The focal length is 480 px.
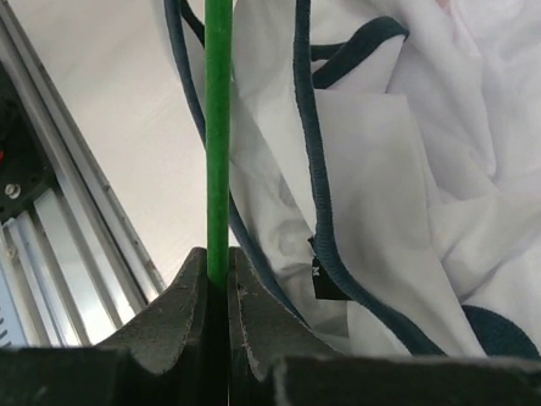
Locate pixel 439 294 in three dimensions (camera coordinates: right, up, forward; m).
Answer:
(0.065, -0.035, 0.189)

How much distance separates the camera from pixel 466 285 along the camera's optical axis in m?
0.199

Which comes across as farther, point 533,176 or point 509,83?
point 509,83

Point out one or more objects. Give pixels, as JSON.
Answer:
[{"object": "hanger", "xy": [218, 83]}]

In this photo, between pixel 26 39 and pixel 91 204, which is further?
pixel 26 39

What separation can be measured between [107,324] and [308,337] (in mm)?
280

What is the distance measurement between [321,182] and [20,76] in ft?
1.328

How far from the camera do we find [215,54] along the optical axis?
0.098m

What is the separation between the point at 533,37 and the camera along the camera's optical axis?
0.740 ft

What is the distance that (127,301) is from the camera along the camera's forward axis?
330mm

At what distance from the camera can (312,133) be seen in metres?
0.184

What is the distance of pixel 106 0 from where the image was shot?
17.91 inches

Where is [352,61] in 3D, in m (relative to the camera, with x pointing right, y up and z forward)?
(0.041, 0.070, 0.239)

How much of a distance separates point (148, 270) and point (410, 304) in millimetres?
205

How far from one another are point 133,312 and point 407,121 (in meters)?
0.221

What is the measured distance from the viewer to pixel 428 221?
0.667 ft

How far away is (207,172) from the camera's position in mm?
112

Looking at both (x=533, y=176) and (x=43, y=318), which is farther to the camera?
(x=43, y=318)
